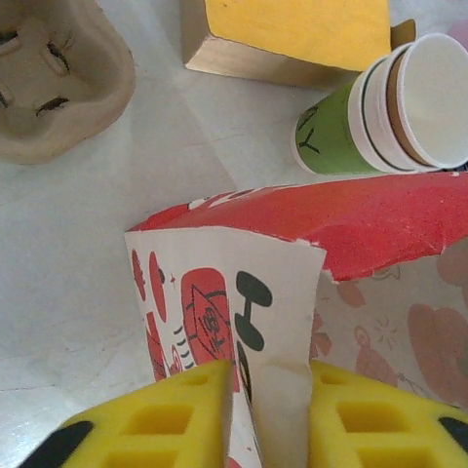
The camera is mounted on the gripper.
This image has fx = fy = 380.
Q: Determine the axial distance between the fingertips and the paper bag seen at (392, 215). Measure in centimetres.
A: 1.0 centimetres.
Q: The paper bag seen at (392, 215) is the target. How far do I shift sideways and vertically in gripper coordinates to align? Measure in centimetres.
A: Right: 2.9 centimetres, up: 3.9 centimetres.
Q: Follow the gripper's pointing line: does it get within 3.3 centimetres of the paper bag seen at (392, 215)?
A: no
